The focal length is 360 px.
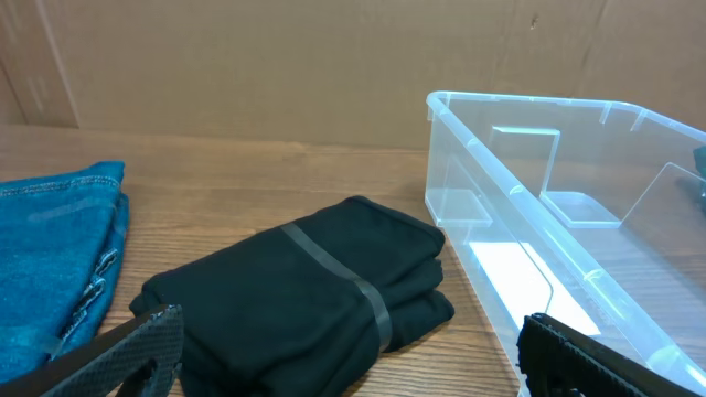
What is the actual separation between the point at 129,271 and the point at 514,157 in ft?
1.496

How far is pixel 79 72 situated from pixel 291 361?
59.7 centimetres

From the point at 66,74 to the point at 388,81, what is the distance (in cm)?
50.6

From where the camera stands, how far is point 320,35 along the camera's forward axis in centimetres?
53.2

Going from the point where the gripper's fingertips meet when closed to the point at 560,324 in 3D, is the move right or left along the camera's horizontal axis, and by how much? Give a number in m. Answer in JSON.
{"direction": "right", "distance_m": 0.049}

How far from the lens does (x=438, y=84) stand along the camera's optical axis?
572 millimetres

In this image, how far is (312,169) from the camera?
53.1cm

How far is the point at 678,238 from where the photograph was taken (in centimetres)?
38.1

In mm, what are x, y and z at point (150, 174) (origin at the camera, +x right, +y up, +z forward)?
(-277, 34, 486)

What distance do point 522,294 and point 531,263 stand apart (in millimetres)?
31

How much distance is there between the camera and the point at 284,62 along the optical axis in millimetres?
550

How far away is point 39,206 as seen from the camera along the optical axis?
0.331 m

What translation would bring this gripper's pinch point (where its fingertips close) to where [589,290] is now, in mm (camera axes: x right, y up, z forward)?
(114, -10, 75)

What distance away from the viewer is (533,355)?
0.089m

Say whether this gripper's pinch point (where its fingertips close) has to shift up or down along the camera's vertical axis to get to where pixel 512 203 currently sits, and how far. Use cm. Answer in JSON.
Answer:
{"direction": "up", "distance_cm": 3.1}

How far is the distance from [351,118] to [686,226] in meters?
0.450

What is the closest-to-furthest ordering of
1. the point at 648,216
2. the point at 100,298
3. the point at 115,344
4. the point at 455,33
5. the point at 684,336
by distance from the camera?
the point at 115,344, the point at 100,298, the point at 684,336, the point at 648,216, the point at 455,33

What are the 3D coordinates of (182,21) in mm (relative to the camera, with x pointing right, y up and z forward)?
(-250, 260, 519)

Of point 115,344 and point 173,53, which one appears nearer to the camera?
point 115,344

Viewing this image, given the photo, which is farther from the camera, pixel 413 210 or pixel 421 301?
pixel 413 210

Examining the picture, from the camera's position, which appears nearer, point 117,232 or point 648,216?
point 117,232

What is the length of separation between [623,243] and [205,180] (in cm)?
53.1

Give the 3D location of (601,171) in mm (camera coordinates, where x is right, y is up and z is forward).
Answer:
(334, 38, 478)

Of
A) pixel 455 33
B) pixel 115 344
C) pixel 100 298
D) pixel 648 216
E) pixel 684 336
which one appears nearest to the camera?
pixel 115 344

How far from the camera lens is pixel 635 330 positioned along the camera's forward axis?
0.149 meters

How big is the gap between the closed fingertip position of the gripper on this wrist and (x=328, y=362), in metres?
0.144

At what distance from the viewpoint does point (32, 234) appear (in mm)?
299
